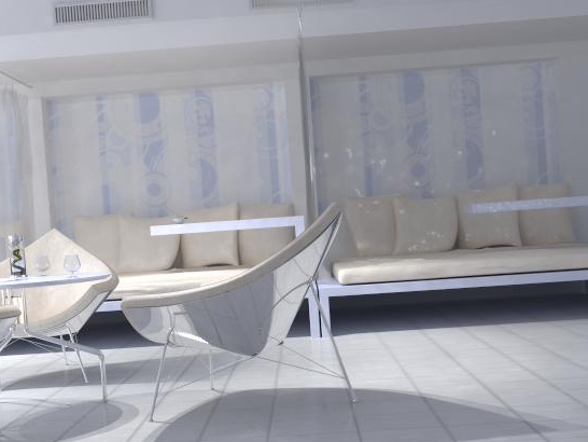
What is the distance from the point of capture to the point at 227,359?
5025 millimetres

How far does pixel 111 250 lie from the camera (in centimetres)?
767

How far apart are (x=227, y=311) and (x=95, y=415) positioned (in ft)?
2.47

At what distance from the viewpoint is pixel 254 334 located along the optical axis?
345cm

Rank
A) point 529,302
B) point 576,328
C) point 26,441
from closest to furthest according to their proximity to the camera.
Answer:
point 26,441 → point 576,328 → point 529,302

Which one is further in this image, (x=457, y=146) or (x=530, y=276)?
(x=457, y=146)

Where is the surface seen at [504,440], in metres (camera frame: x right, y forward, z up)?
(0.62, 2.84, -0.65)

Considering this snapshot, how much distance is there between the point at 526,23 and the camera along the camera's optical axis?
689 cm

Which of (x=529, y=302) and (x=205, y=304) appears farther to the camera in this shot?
(x=529, y=302)

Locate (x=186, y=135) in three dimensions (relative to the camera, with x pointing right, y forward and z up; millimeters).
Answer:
(-897, 7988, 715)

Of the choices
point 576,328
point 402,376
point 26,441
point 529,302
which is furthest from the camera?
point 529,302

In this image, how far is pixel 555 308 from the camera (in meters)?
6.55

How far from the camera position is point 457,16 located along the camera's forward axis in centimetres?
678

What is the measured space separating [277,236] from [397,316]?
1.36 m

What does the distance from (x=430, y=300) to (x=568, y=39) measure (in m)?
2.32

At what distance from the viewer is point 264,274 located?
333 cm

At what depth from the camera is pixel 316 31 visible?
678cm

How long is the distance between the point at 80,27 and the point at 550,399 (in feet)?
15.2

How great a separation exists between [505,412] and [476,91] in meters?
5.09

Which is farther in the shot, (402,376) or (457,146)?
(457,146)

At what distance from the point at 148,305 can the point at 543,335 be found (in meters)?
2.64

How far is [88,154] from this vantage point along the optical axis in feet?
26.2

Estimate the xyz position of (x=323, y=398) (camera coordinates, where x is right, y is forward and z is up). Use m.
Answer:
(0.12, 3.71, -0.69)
